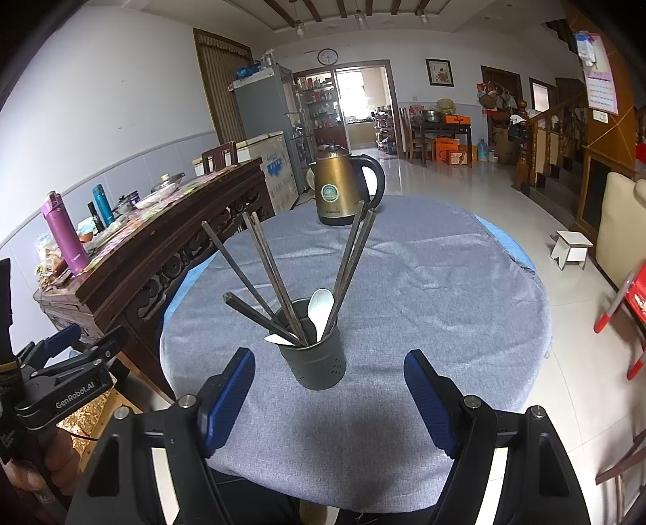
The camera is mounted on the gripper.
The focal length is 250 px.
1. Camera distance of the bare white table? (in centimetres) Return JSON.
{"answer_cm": null}
2. Does this frame include the dark grey perforated utensil holder? Return JSON.
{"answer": true}
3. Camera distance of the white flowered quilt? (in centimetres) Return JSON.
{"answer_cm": null}
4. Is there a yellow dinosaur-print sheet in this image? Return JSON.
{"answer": false}
5. Which sits in front relative to the camera, pixel (409, 344) or pixel (421, 170)? Return JSON.
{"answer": "pixel (409, 344)"}
6. Is the camera more than 22 centimeters away from the grey cloth at pixel (424, 283)? Return JSON.
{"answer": true}
